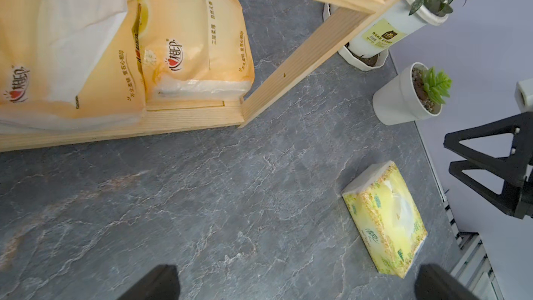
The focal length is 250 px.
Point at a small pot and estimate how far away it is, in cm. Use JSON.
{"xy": [398, 106], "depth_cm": 42.7}
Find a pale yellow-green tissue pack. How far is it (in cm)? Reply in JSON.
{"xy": [378, 199], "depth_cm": 34.2}
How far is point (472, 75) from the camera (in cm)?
52.0
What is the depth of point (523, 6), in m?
0.451
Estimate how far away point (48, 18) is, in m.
0.179
